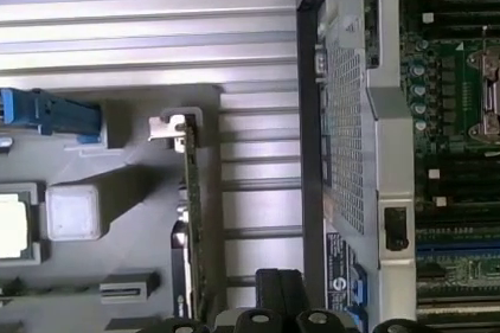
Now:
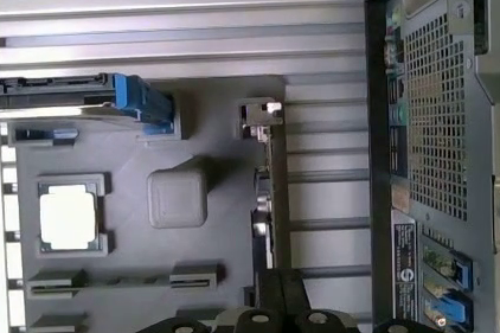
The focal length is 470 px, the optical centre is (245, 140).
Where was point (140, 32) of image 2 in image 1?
[75, 41]
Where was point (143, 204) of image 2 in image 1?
hidden
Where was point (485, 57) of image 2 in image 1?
[376, 71]
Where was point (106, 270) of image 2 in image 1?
[40, 279]
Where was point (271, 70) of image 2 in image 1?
[207, 78]
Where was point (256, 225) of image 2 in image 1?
[176, 235]
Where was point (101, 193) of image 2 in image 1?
[34, 202]
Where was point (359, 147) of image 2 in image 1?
[294, 155]
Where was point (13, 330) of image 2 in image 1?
out of view
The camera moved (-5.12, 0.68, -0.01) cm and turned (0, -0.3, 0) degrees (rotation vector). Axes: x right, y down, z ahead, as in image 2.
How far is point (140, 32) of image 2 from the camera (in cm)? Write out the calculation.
In image 1: (75, 41)
Lens distortion: small
Without the rotation = (75, 41) rotated by (0, 0.3, 0) degrees = (78, 41)
Shift in x = 78 - 140 = -62 px
Pixels from centre = 78 - 245 = -167 px
Depth = (focal length · move right - pixels from centre · move ahead) / shift = (470 · (-5.12) - (-167) · (-0.01)) / (-62) = (-2406.4 - 1.67) / (-62) = -2408.07 / (-62) = 38.8 cm
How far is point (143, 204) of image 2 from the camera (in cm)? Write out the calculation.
In image 1: hidden, so can't triangulate
Depth by eye ≈ 37.4 cm
